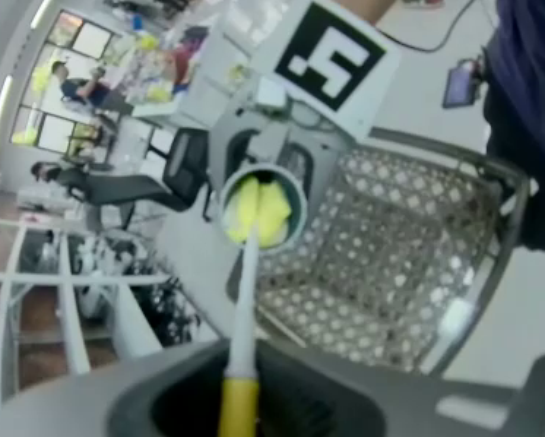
### Which has more distance from the camera: the surface at (88, 103) or the surface at (360, 304)?
1) the surface at (360, 304)
2) the surface at (88, 103)
2

### Can you tell if the surface at (405, 136) is more than 82 centimeters away from the camera?
1) No
2) Yes
1

### the depth at the surface at (170, 328)?
1) 145 centimeters
2) 212 centimeters
3) 310 centimeters
4) 99 centimeters
1

